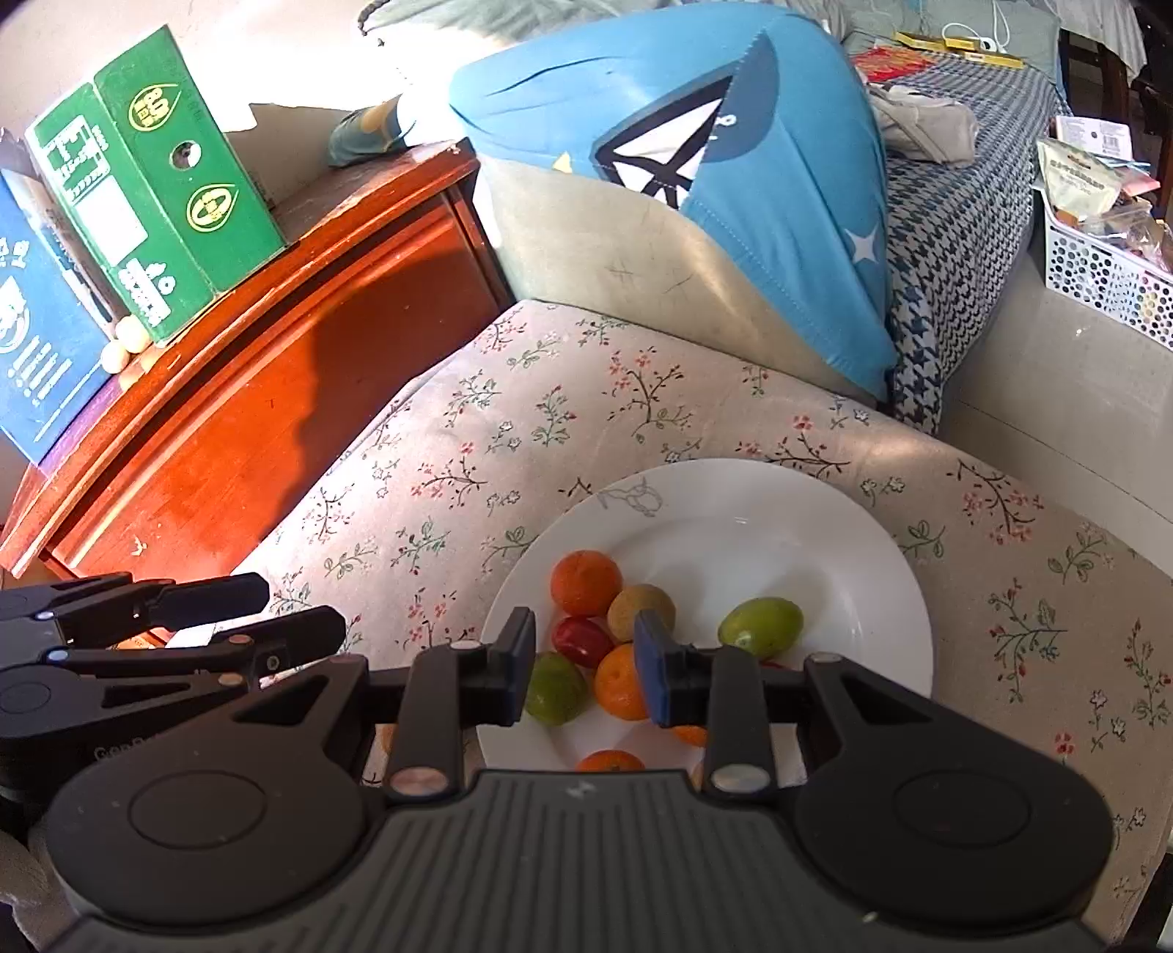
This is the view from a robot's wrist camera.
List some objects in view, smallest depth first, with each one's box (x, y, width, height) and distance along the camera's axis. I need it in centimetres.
1. orange fruit: [576, 749, 69, 24], 18.7 cm
2. blue cloth: [449, 3, 448, 397], 19.7 cm
3. green fruit: [718, 597, 86, 63], 19.9 cm
4. orange fruit: [594, 643, 54, 78], 20.6 cm
5. green fruit: [525, 652, 65, 74], 21.3 cm
6. brown round fruit: [607, 584, 69, 58], 22.6 cm
7. red fruit: [551, 617, 63, 53], 23.0 cm
8. orange fruit: [550, 550, 72, 67], 24.0 cm
9. white plate: [478, 459, 455, 325], 25.6 cm
10. beige cloth: [240, 301, 933, 636], 31.4 cm
11. houndstooth fabric: [887, 57, 180, 377], 36.4 cm
12. wooden cabinet: [0, 143, 510, 438], 37.9 cm

